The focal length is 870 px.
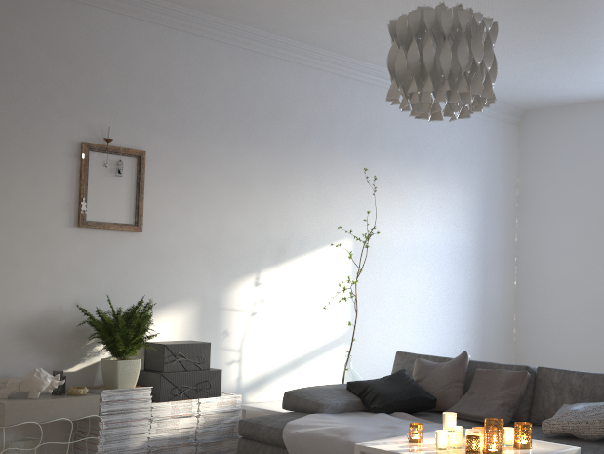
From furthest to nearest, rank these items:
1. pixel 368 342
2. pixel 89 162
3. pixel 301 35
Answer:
1. pixel 368 342
2. pixel 301 35
3. pixel 89 162

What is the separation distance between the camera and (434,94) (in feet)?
8.70

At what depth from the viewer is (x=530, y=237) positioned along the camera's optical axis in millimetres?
7586

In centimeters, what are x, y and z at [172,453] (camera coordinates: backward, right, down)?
(-487, -72, 126)

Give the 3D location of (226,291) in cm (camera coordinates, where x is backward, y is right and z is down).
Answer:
(-548, -47, 40)

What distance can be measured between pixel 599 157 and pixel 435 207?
59.5 inches

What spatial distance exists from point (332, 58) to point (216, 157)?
1.23 meters

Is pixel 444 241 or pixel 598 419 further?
pixel 444 241

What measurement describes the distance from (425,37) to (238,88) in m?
3.04

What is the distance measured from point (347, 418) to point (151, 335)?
1.16 m

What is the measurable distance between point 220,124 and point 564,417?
8.95ft

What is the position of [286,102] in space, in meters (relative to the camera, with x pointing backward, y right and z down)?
(-5.86, -0.10, -0.84)

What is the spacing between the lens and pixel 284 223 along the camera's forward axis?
5819 mm

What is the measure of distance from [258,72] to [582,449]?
3.14 m

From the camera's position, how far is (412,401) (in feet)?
16.1

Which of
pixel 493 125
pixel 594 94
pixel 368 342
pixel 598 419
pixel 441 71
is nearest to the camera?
pixel 441 71

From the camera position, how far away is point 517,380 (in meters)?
4.84

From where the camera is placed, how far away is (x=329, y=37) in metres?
5.68

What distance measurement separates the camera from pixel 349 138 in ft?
20.6

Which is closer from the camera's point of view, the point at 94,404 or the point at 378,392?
the point at 94,404

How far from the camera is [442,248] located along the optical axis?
697 cm

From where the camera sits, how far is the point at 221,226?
17.9 ft

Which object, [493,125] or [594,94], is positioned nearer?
[594,94]
